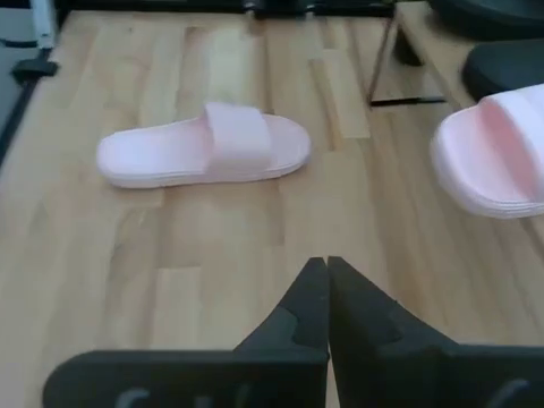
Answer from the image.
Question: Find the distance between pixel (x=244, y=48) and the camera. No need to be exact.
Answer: Around 616 mm.

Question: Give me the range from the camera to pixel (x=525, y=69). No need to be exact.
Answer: Around 321 mm.

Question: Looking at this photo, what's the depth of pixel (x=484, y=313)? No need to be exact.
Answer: Around 373 mm.

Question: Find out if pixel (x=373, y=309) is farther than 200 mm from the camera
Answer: Nope.

